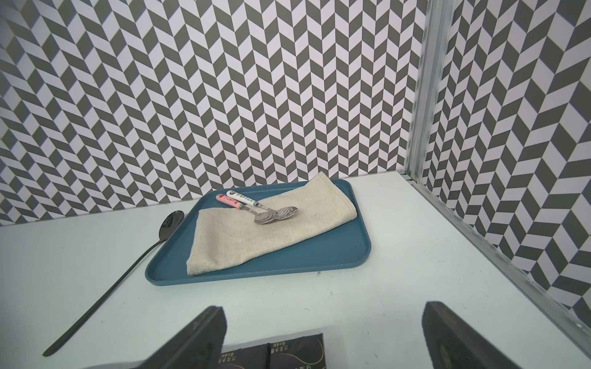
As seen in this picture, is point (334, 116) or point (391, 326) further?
point (334, 116)

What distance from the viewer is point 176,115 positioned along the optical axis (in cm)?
40.0

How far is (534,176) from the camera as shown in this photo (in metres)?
0.274

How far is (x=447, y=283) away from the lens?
242 mm

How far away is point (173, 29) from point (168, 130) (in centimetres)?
16.4

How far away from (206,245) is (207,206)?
137 millimetres

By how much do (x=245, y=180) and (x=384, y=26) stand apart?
15.56 inches

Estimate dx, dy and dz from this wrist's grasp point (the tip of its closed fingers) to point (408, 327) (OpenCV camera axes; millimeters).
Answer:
(98, 77, 110)

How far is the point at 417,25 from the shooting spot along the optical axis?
384 mm

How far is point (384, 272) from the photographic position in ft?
0.854

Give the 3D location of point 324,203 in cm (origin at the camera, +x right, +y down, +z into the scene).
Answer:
(3.6, 2.2, 35.4)

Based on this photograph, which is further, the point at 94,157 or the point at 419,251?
the point at 94,157

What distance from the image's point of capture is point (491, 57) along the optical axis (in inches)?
12.25

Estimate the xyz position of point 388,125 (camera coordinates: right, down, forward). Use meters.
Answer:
(0.193, -0.135, 0.468)

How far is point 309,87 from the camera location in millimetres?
409

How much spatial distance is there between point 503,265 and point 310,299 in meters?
0.296

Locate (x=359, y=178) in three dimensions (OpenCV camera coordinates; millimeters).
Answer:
(126, -24, 461)

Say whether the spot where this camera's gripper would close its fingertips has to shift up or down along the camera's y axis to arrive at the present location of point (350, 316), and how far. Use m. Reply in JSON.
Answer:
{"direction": "down", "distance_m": 0.074}

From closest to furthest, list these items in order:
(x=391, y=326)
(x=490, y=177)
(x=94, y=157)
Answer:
(x=391, y=326), (x=490, y=177), (x=94, y=157)

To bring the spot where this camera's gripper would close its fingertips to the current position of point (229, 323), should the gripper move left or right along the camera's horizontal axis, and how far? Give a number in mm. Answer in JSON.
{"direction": "left", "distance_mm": 85}

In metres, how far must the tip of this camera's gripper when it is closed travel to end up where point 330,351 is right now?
0.134

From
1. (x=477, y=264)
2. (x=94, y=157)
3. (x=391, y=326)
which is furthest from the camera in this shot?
(x=94, y=157)

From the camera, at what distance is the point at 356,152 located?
19.11 inches

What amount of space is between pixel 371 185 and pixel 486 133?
0.198 m

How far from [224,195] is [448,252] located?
0.384 m

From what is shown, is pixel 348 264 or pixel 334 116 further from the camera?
pixel 334 116

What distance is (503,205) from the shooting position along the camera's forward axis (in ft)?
1.053
